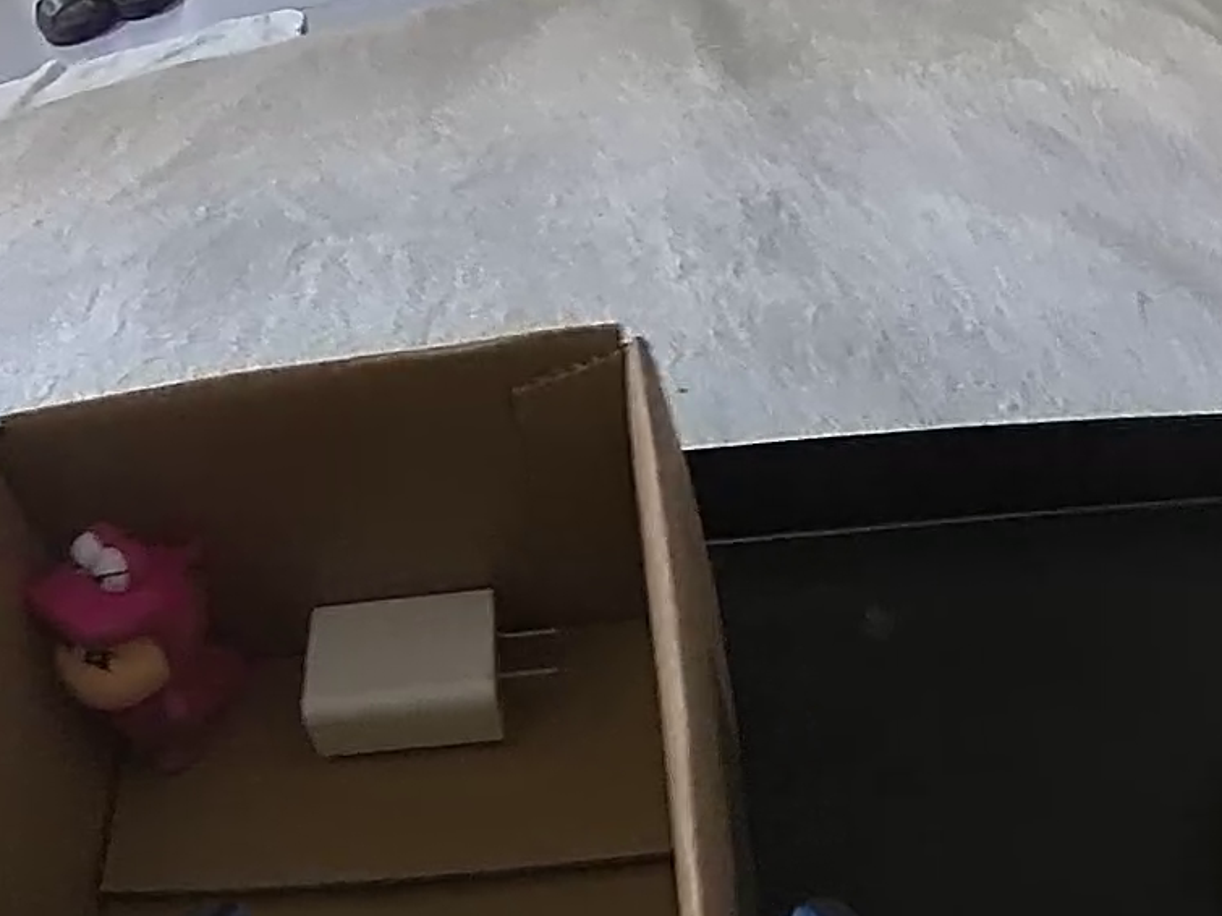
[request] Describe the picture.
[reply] An open cardboard box holds a pink toy figure and a pale plug-in charger, with a mottled grey surface behind it and a dark surface to its right.
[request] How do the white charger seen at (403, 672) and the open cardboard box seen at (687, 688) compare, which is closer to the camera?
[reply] The open cardboard box.
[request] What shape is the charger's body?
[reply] The charger's body is a rectangular block.
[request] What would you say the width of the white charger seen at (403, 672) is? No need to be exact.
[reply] 47 mm.
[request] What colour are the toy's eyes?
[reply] The toy's eyes are white.
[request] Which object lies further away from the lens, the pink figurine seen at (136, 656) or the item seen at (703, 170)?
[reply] The item seen at (703, 170).
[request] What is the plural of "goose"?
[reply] The plural of "goose" is "geese".
